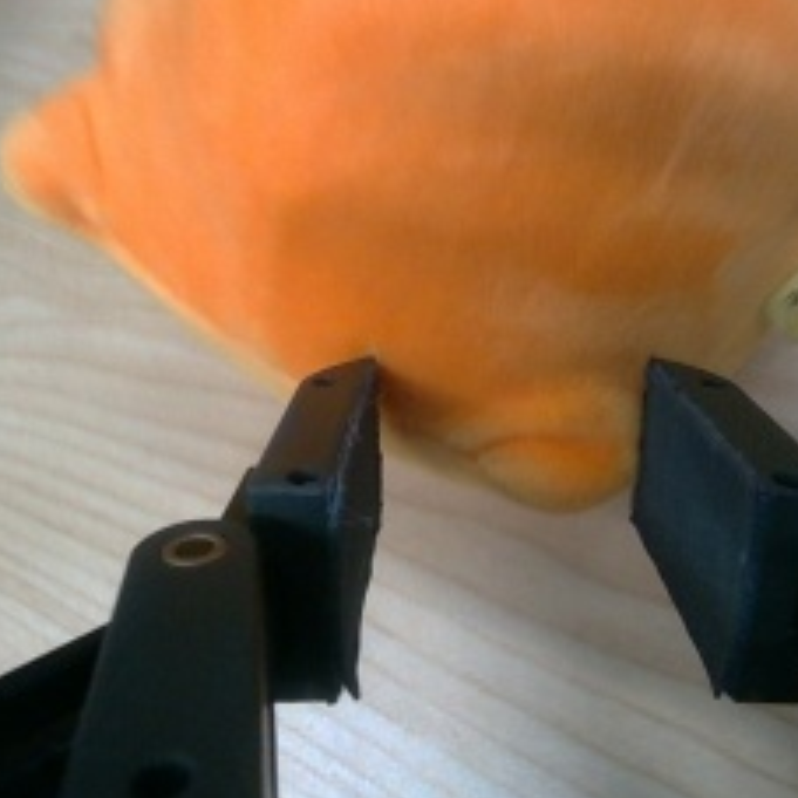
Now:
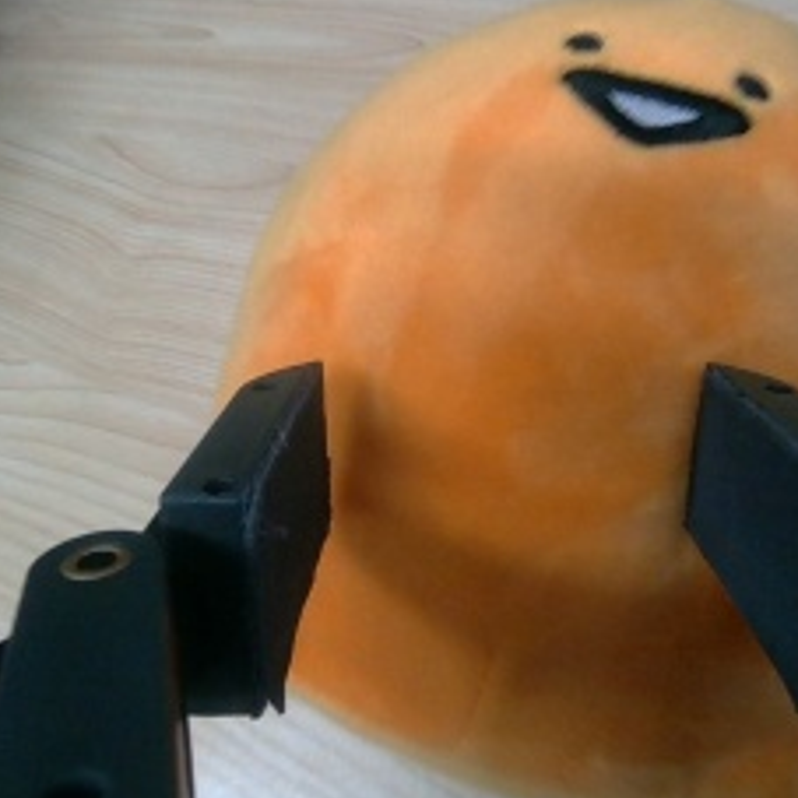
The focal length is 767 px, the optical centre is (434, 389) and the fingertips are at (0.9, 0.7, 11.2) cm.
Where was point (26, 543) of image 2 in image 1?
[11, 502]
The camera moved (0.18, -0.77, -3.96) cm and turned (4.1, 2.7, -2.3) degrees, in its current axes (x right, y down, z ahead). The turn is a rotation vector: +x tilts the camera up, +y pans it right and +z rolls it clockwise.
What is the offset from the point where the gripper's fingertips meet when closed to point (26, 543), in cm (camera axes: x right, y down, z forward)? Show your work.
Same point in image 1: (11, 502)
Lens distortion: small
With the camera's turn undone = (11, 502) rotated by (-4.1, -2.7, 2.3) degrees = (-49, 544)
Disparity in x = -49 - 26 = -75 px
Pixels from centre = -49 - 434 = -483 px
Depth = (focal length * move right - pixels from centre * move ahead) / disparity = (767 * 0.18 - (-483) * (-3.96)) / (-75) = (138.06 - 1912.68) / (-75) = -1774.62 / (-75) = 23.7 cm
Right of the camera ≈ -12.8 cm
Down from the camera ≈ 4.8 cm
From the fingertips = (right, down, depth) - fingertips = (-12.8, 4.8, 23.7) - (0.9, 0.7, 11.2) = (-13.7, 4.1, 12.5) cm
Between the fingers? no
